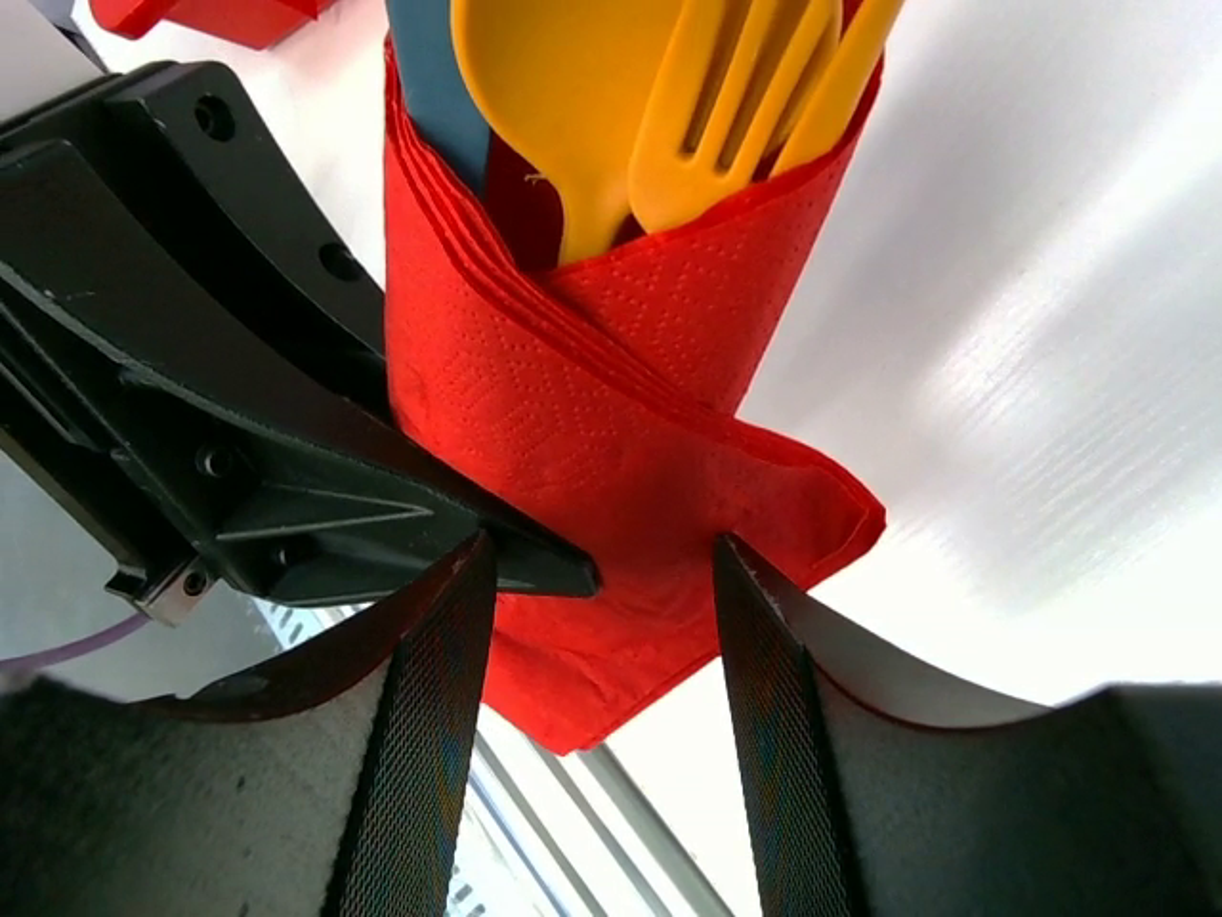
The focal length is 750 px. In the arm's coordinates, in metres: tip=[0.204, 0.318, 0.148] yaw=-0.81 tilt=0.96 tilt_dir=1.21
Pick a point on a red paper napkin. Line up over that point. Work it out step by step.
Red paper napkin: pixel (592, 421)
Where the gripper would land: (599, 548)
Offset right in the image ~ 0.017 m
Offset up in the image ~ 0.025 m
Image right, in the arm's axes = (cos(yaw), sin(yaw)) = (cos(-0.81), sin(-0.81)) = (0.689, -0.724)
Image up, in the arm's axes = (-sin(yaw), cos(yaw)) = (0.724, 0.689)
Move = offset right * image right + offset up * image up = 0.017 * (0.689, -0.724) + 0.025 * (0.724, 0.689) = (0.030, 0.005) m
New position = tip + move = (0.204, 0.318) + (0.030, 0.005) = (0.234, 0.323) m
Distance to move = sqrt(0.030**2 + 0.005**2) = 0.030 m
Already lined up (within 0.02 m)? 0.030 >= 0.02, so no
